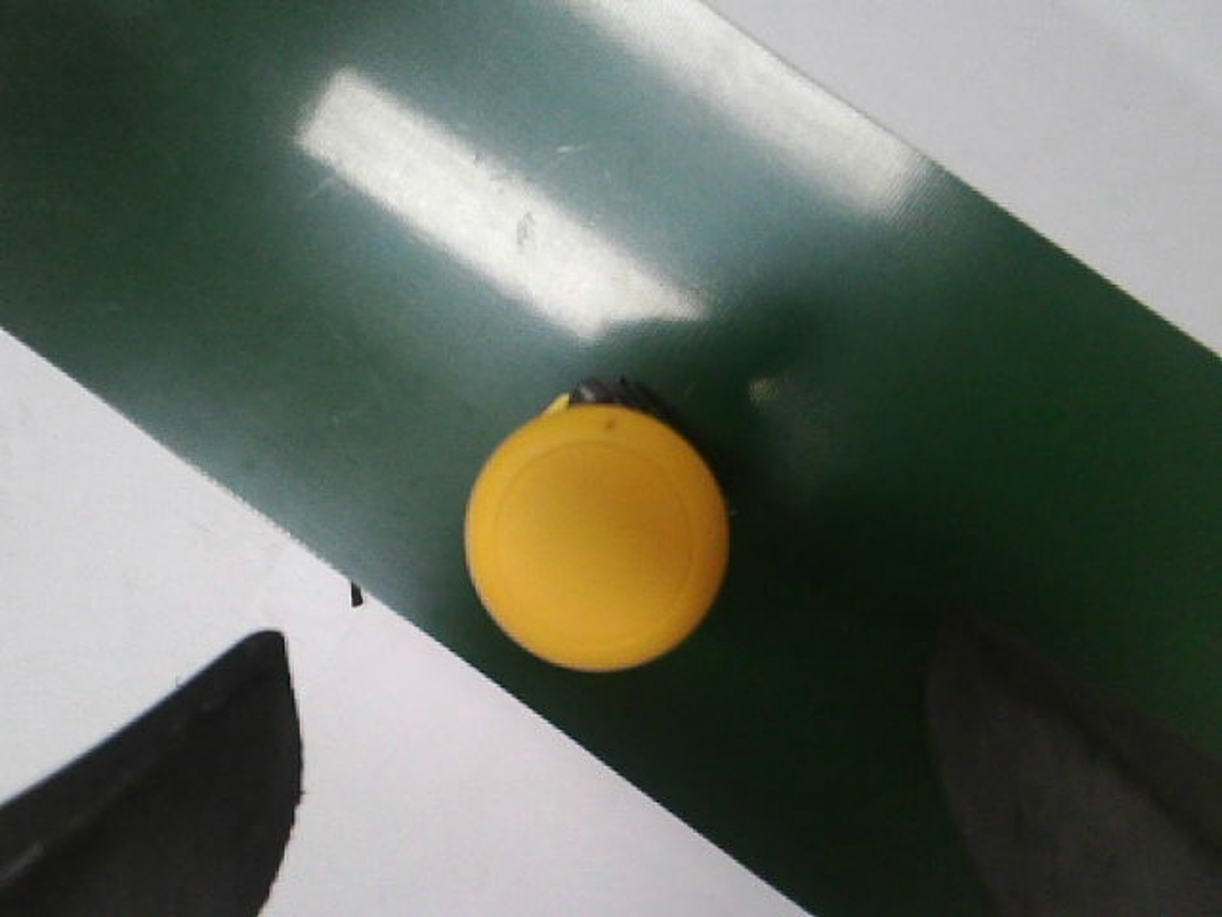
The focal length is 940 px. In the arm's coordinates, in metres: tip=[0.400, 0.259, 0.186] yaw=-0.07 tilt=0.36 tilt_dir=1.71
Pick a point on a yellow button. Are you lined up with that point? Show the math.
Yellow button: pixel (596, 511)
Where the gripper would land: (628, 694)
Offset right in the picture ≈ -0.004 m
Offset up in the picture ≈ 0.023 m
Picture right, in the arm's axes = (cos(yaw), sin(yaw)) = (cos(-0.07), sin(-0.07)) = (0.998, -0.070)
Picture up, in the arm's axes = (-sin(yaw), cos(yaw)) = (0.070, 0.998)
Move = offset right × picture right + offset up × picture up = -0.004 × (0.998, -0.070) + 0.023 × (0.070, 0.998) = (-0.002, 0.023) m
Goal = tip + move = (0.400, 0.259) + (-0.002, 0.023) = (0.398, 0.282) m
Length of the move = √((-0.002)² + 0.023²) = 0.023 m
Lined up (within 0.02 m)? 0.023 ≥ 0.02, so no
